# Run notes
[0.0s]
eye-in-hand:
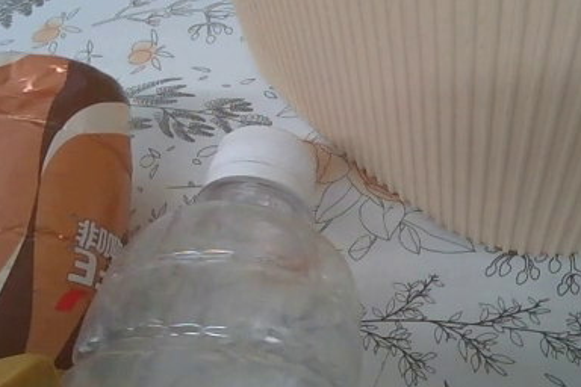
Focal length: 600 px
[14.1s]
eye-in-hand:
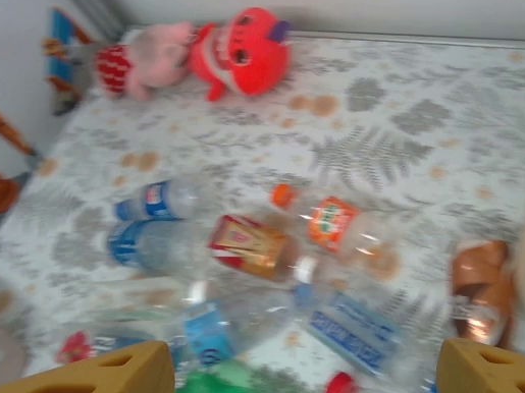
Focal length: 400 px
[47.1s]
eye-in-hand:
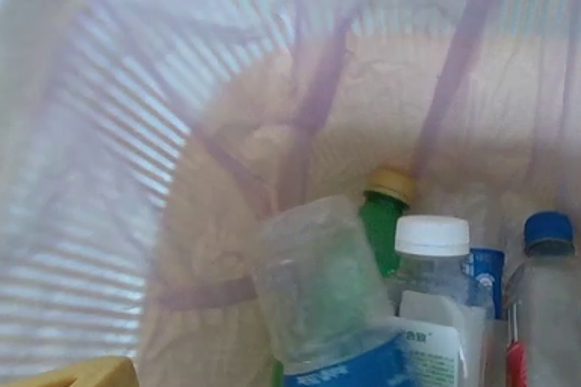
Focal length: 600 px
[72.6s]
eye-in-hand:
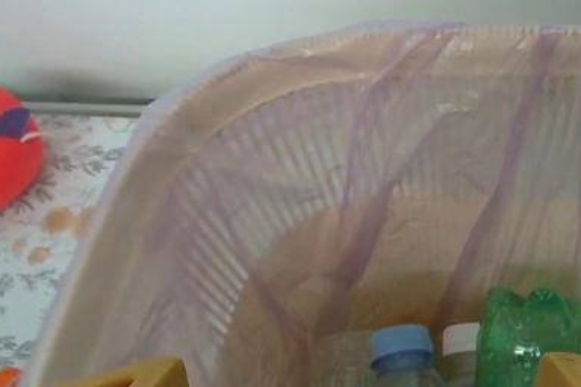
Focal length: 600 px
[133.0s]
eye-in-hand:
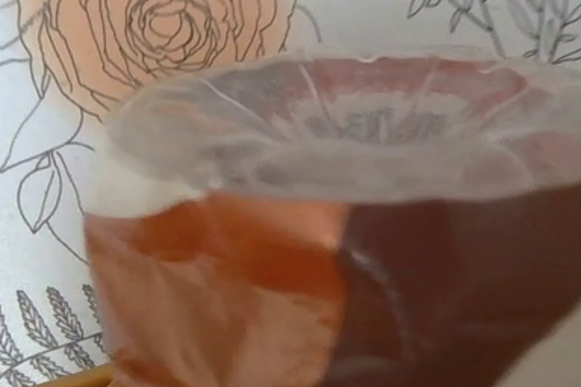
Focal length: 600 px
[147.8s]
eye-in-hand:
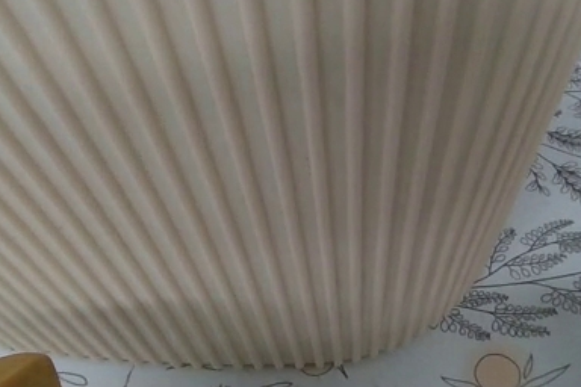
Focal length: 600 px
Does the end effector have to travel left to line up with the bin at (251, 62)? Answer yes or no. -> Yes.
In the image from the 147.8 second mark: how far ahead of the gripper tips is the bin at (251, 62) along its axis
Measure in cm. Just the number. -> 0.5
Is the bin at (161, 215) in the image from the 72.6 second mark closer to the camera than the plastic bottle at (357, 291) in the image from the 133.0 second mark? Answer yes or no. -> No.
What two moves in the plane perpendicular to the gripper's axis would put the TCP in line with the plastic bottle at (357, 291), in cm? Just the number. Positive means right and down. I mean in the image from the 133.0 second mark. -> [-0.1, -4.1]
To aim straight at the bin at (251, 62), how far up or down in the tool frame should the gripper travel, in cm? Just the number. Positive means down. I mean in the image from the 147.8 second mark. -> -5.0
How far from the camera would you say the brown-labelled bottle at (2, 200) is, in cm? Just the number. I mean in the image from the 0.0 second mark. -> 14.4
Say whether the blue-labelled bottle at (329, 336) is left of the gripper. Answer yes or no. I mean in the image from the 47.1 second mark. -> Yes.
